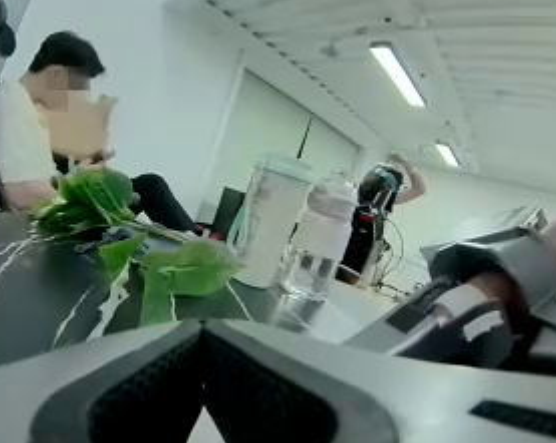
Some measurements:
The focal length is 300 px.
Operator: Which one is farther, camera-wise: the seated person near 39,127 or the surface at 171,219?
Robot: the surface at 171,219
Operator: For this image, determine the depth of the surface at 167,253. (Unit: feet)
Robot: approximately 1.1 ft
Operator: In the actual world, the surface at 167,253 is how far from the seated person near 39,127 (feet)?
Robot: approximately 2.7 ft
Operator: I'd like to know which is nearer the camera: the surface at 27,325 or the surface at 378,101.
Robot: the surface at 27,325
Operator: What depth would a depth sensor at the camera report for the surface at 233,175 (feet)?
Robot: approximately 13.0 ft
